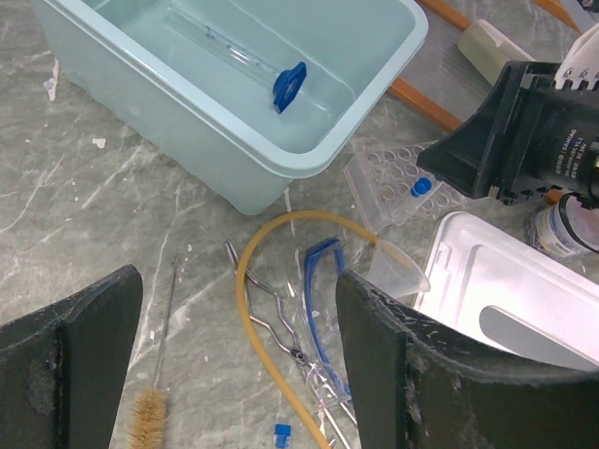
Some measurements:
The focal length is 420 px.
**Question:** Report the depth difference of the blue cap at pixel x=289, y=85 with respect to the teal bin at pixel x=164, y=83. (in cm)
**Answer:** Depth-wise, the blue cap at pixel x=289, y=85 exceeds the teal bin at pixel x=164, y=83 by 16.7 cm.

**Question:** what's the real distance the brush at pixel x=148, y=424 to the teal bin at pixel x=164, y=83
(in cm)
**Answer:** The teal bin at pixel x=164, y=83 lies at a distance from the brush at pixel x=148, y=424 of about 24.1 cm.

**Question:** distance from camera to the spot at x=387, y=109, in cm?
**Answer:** The spot at x=387, y=109 sits 50.9 cm from the camera.

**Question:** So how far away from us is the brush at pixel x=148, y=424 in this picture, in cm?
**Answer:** The brush at pixel x=148, y=424 has a depth from the camera of 29.6 cm.

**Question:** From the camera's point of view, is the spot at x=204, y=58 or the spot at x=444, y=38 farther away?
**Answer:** Of the spot at x=444, y=38 and the spot at x=204, y=58, the more distant from the viewpoint is the spot at x=444, y=38.

